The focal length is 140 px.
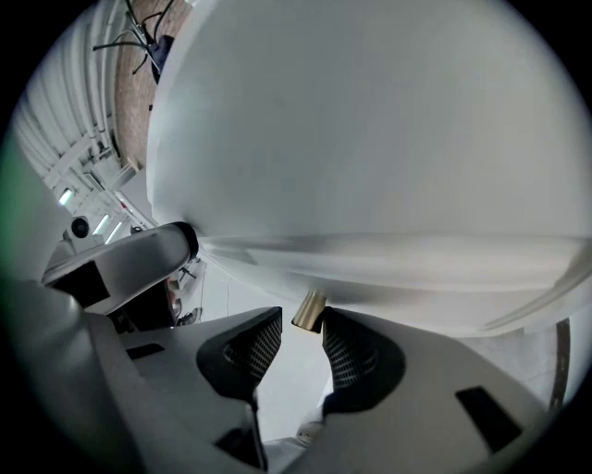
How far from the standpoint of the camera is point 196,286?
135.5 centimetres

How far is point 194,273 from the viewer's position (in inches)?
61.80

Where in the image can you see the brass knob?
(309,311)
